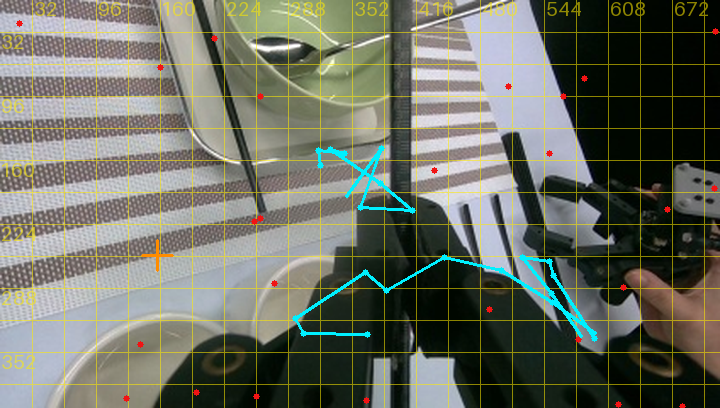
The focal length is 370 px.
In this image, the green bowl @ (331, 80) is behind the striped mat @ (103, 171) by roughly 3 inches.
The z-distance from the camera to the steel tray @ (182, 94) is 8 inches.
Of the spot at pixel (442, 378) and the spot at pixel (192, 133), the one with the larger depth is the spot at pixel (442, 378).
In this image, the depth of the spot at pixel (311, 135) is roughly 10 inches.
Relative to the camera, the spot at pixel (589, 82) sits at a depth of 20 inches.
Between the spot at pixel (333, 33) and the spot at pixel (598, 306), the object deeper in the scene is the spot at pixel (598, 306).
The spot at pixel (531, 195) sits 15 inches from the camera.
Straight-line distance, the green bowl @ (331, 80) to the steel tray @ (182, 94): 4 inches.
